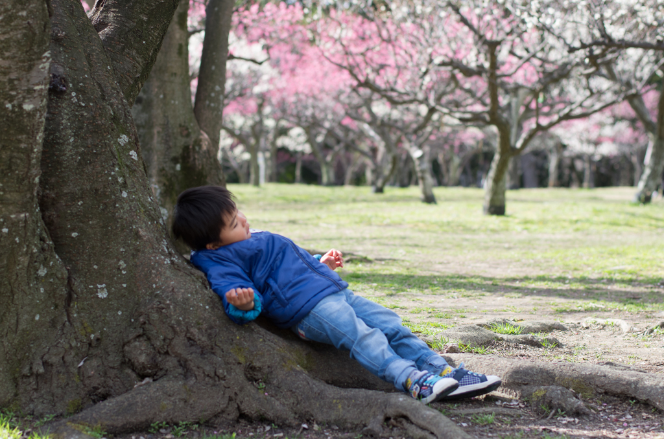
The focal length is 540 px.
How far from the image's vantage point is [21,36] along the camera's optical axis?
2229mm

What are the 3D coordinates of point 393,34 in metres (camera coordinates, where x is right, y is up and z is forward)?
(1.72, 5.13, 14.99)

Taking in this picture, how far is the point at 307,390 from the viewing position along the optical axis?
2.73 metres

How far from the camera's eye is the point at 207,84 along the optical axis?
265 inches

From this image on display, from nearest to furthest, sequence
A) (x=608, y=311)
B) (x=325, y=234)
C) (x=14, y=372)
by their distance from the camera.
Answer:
1. (x=14, y=372)
2. (x=608, y=311)
3. (x=325, y=234)

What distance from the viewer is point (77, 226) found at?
2.69 meters

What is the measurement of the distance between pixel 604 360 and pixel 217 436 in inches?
96.6

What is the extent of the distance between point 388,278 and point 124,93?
14.6ft

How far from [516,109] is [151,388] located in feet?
51.6

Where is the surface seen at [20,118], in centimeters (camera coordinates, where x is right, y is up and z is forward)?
(-133, 43, 230)

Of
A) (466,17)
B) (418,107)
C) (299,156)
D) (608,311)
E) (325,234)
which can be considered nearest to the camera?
(608,311)

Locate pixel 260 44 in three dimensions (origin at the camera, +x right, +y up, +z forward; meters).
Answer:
(-2.28, 5.64, 17.41)

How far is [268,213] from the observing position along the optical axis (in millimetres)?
14977

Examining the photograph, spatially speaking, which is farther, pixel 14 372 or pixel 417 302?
pixel 417 302

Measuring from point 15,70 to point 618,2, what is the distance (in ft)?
37.0

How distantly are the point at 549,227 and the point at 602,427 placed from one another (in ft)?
36.2

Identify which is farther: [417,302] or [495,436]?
[417,302]

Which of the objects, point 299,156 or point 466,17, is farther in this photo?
point 299,156

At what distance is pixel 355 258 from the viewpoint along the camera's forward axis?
8.29 meters

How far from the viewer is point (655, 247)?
32.3 ft

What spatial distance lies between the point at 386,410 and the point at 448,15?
40.1 ft

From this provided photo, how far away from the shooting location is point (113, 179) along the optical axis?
2773 millimetres

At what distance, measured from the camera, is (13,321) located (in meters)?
2.49
